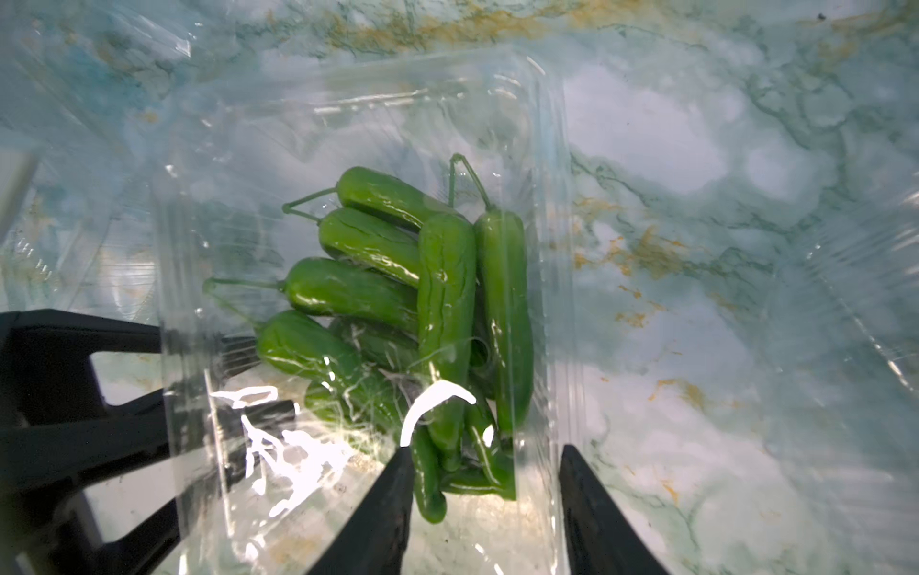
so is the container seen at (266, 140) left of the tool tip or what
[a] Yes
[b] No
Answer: a
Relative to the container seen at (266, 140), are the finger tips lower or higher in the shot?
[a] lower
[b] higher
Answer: a
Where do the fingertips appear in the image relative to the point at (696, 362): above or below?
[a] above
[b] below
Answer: b
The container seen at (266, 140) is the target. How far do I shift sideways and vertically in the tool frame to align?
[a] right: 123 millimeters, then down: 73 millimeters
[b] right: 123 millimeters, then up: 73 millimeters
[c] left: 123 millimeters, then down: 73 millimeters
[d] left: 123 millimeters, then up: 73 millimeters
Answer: d
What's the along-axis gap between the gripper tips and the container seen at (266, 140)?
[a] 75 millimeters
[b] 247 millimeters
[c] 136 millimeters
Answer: c
